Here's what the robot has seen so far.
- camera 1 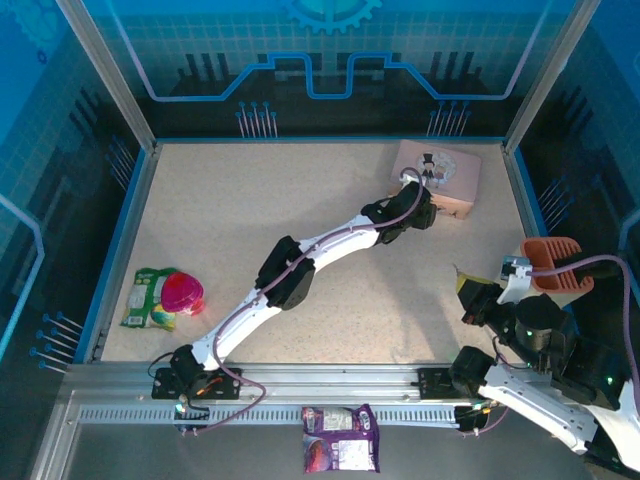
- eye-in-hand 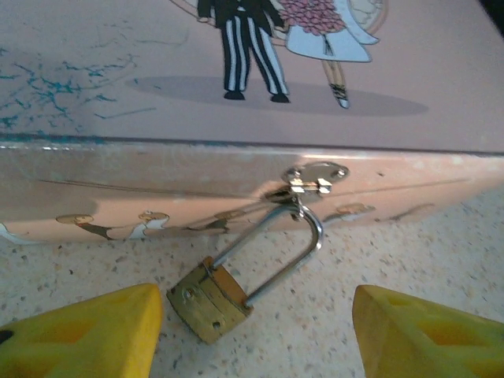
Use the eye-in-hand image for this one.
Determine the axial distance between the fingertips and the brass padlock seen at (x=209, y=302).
Estimated 2.4 cm.
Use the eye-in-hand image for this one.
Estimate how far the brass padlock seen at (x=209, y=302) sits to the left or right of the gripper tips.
1.9 cm left, approximately.
